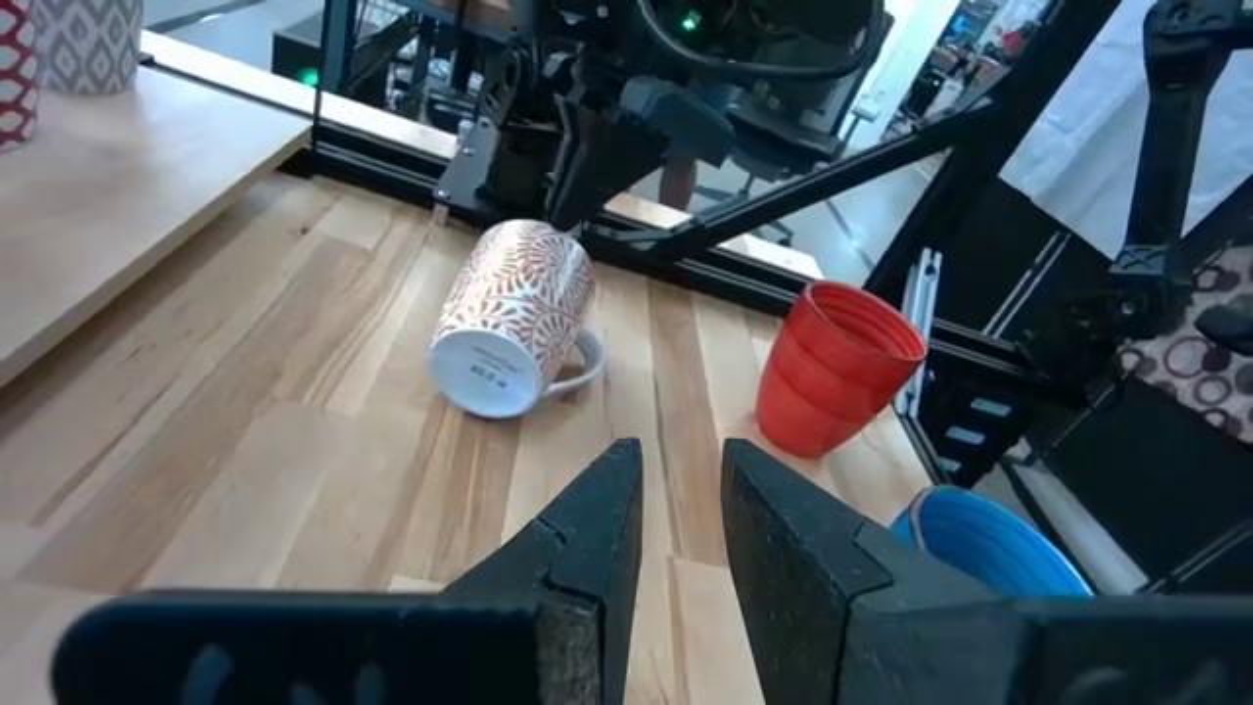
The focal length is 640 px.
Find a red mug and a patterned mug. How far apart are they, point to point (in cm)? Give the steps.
Red mug: pixel (850, 349), depth ~ 38.6 cm
Patterned mug: pixel (511, 331), depth ~ 33.1 cm
Offset in the image plane ~ 19.6 cm
Depth offset = 38.6 - 33.1 = 5.5 cm
Straight-line distance = sqrt(offset in the image plane**2 + depth offset**2) = sqrt(19.6**2 + 5.5**2) = 20.4 cm
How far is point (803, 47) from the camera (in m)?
0.316
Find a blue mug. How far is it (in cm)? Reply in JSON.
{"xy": [954, 525], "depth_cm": 29.9}
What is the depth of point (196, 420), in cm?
30.4
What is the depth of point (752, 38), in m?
0.325
